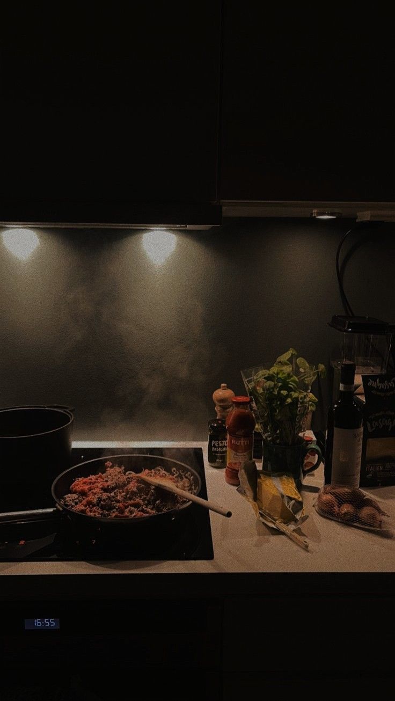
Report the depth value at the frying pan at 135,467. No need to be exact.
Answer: About 179 centimeters.
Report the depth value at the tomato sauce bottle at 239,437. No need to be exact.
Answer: About 180 centimeters.
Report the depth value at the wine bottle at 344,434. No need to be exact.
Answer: About 174 centimeters.
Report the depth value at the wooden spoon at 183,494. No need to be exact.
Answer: About 159 centimeters.
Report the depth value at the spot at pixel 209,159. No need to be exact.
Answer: About 164 centimeters.
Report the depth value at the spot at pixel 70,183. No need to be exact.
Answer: About 164 centimeters.
